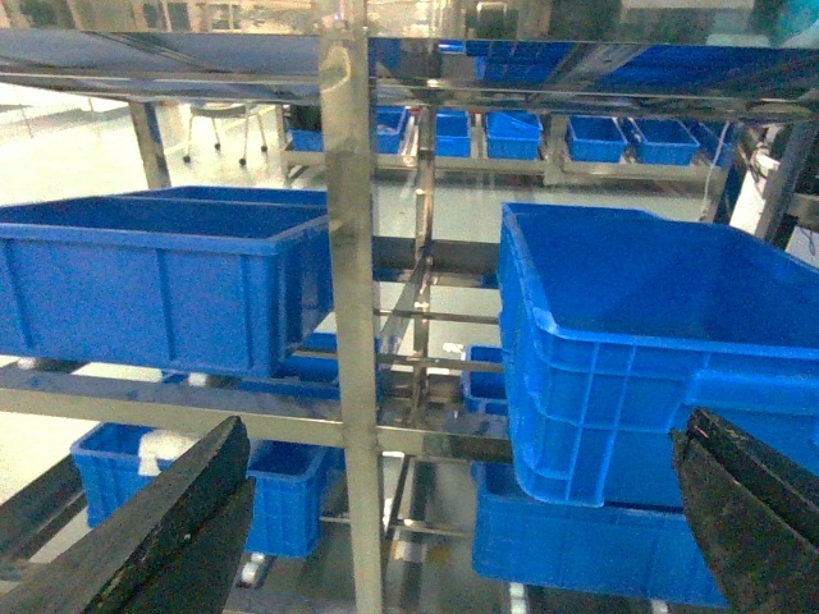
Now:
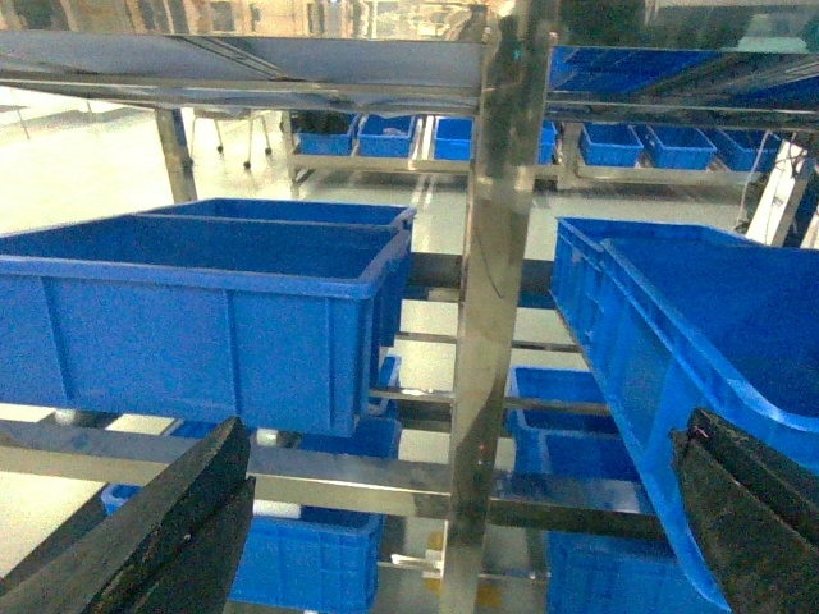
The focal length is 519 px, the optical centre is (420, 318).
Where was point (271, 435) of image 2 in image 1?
[202, 378]
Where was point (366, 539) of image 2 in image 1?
[304, 485]
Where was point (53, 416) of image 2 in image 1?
[16, 363]
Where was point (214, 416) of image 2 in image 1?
[153, 359]
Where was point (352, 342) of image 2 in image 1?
[264, 293]
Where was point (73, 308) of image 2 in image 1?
[29, 266]
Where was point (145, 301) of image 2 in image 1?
[89, 259]
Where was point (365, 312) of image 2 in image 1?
[276, 268]
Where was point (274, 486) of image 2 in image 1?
[198, 417]
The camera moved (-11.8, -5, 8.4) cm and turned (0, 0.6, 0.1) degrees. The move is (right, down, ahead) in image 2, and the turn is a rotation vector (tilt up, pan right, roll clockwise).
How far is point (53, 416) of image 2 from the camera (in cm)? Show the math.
In image 1: (16, 363)
Lens distortion: small
With the camera's turn undone = (16, 363) rotated by (0, -0.6, -0.1) degrees = (7, 364)
Parallax in y = 364 - 416 = -52 px
Pixels from centre = 364 - 318 = 46 px
Depth = (focal length · move down - pixels from centre · move ahead) / parallax = (519 · (-5) - 46 · 8.4) / (-52) = (-2595 - 386.4) / (-52) = -2981.4 / (-52) = 57.3 cm
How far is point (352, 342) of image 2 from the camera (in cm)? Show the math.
In image 1: (264, 293)
Lens distortion: small
With the camera's turn undone = (264, 293) rotated by (0, -0.6, -0.1) degrees = (258, 293)
Parallax in x = 258 - 352 = -94 px
Pixels from centre = 258 - 420 = -162 px
Depth = (focal length · move right - pixels from centre · move ahead) / parallax = (519 · (-11.8) - (-162) · 8.4) / (-94) = (-6124.2 - (-1360.8)) / (-94) = -4763.4 / (-94) = 50.7 cm
